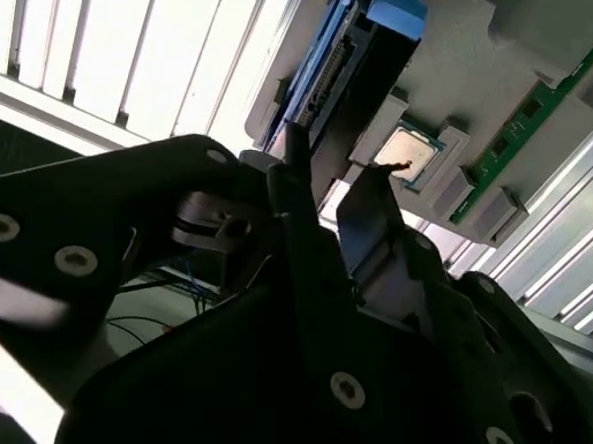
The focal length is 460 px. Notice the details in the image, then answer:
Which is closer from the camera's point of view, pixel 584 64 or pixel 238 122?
pixel 584 64

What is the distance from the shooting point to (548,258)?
0.366 m

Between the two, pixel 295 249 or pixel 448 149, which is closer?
pixel 295 249

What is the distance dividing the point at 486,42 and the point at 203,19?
175mm

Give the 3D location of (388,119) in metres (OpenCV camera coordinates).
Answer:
(0.059, -0.066, 0.293)

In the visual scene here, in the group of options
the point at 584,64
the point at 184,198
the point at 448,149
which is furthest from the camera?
the point at 448,149

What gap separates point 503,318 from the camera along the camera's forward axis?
0.112m

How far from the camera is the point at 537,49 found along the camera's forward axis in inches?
5.63

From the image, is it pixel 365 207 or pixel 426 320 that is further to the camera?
pixel 365 207

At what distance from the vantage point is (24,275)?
0.063 meters

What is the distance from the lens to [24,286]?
0.205ft

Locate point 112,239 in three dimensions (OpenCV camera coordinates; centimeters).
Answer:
(-3.0, 0.3, 7.5)

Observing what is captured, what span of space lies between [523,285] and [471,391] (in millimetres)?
348

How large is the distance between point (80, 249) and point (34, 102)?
0.309 metres

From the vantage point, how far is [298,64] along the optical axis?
0.935 ft

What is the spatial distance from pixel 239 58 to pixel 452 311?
24.7 centimetres

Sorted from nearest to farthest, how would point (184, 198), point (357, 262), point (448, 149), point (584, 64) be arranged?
point (184, 198) < point (357, 262) < point (584, 64) < point (448, 149)

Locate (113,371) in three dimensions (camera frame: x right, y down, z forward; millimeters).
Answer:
(-25, 21, 63)

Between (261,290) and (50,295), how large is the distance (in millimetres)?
37

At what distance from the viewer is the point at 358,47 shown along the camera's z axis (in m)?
0.138

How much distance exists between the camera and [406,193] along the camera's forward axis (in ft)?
1.058

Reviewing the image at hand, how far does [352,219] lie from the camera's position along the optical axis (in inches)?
5.65

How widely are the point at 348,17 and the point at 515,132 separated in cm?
19.2
